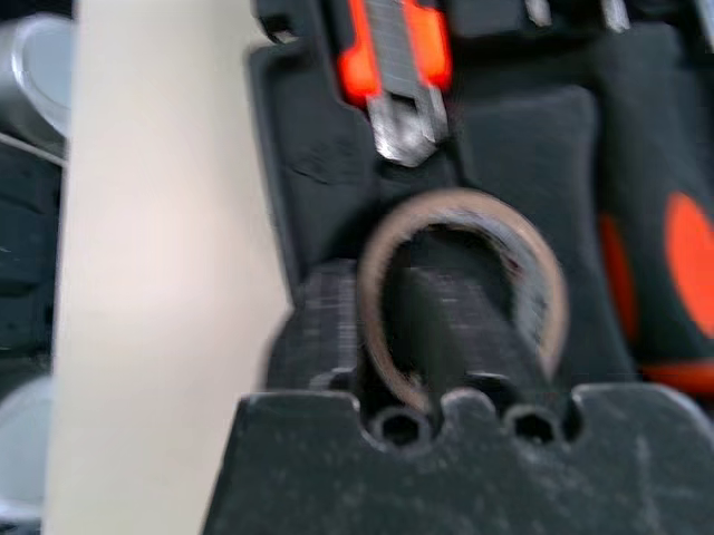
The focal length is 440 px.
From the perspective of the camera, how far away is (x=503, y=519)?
0.142 feet

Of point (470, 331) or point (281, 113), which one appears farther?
point (281, 113)

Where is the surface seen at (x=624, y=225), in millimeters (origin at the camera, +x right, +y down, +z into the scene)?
(64, -9, 103)

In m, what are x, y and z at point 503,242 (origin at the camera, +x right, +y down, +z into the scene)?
(0.036, -0.005, 0.104)

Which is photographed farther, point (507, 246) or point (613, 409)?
point (507, 246)

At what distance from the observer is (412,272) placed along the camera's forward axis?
0.10m

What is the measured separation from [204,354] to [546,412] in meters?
0.10

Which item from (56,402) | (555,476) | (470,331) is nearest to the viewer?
(555,476)

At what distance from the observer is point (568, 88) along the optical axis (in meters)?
0.11

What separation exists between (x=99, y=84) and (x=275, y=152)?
3.45 inches

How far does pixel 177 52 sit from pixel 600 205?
138 mm

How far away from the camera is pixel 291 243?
0.10m

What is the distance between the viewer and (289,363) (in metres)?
0.07

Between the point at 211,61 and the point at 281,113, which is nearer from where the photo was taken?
the point at 281,113

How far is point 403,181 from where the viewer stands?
0.11 m

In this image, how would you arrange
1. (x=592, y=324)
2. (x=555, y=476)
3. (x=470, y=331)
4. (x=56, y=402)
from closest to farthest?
1. (x=555, y=476)
2. (x=470, y=331)
3. (x=592, y=324)
4. (x=56, y=402)

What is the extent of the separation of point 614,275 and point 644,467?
0.222 ft

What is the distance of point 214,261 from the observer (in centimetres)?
13.6

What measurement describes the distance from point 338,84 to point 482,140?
3.8cm

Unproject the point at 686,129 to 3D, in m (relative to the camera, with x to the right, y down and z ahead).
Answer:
(0.080, -0.032, 0.104)

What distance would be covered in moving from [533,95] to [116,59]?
0.13 m

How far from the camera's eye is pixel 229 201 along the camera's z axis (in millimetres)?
138

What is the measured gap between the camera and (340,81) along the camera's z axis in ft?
0.35
